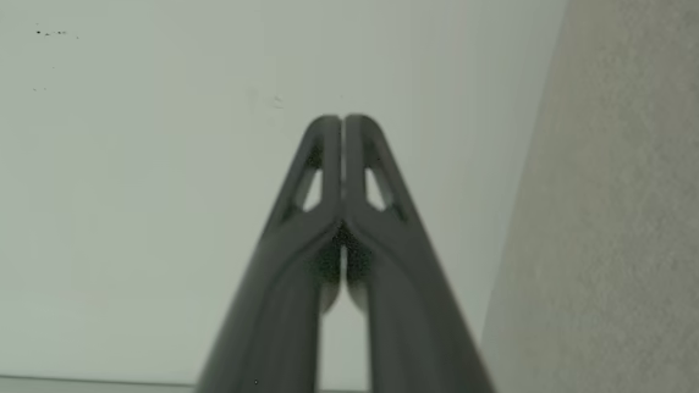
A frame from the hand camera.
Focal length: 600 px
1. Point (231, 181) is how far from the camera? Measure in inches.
Depth: 30.8 in.
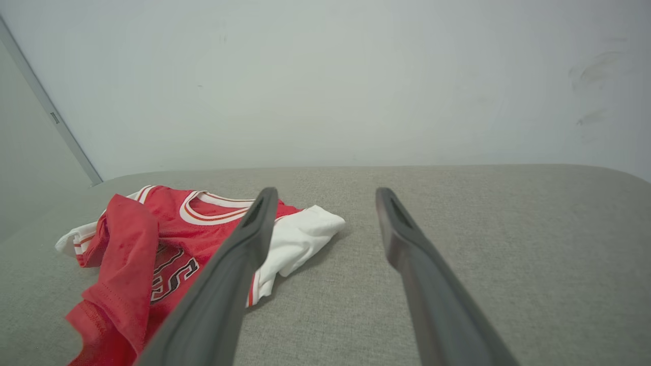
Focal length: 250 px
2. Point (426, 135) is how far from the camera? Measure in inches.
Depth: 22.0 in.
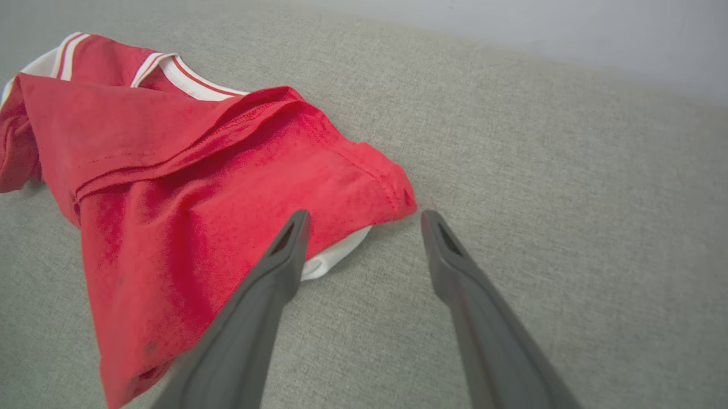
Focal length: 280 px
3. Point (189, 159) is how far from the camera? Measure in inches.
Depth: 7.0 in.
